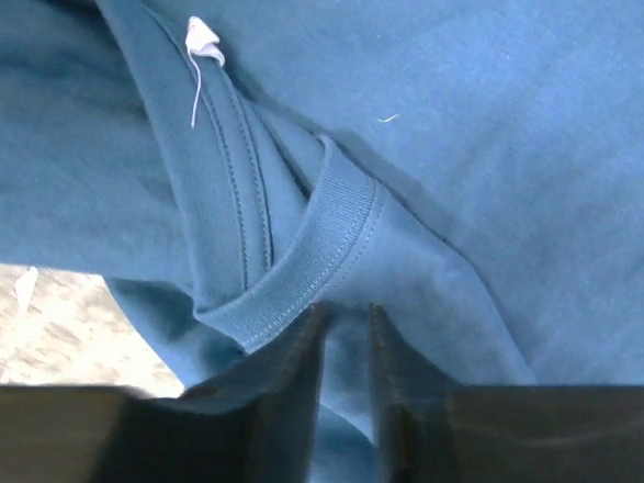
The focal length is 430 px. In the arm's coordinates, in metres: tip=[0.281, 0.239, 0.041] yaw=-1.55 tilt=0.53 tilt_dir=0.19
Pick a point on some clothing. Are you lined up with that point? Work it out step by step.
Clothing: pixel (486, 164)
Going straight down, the gripper lands at: (344, 314)
Offset right in the image: about 0.048 m
Offset up in the image: about 0.048 m
Image right, in the arm's axes = (cos(yaw), sin(yaw)) = (cos(-1.55), sin(-1.55)) = (0.021, -1.000)
Image up, in the arm's axes = (-sin(yaw), cos(yaw)) = (1.000, 0.021)
Move = offset right * image right + offset up * image up = 0.048 * (0.021, -1.000) + 0.048 * (1.000, 0.021) = (0.049, -0.047) m
Goal = tip + move = (0.281, 0.239) + (0.049, -0.047) = (0.330, 0.192) m
Distance to move = sqrt(0.049^2 + (-0.047)^2) = 0.068 m
Lined up (within 0.02 m)? 0.068 >= 0.02, so no
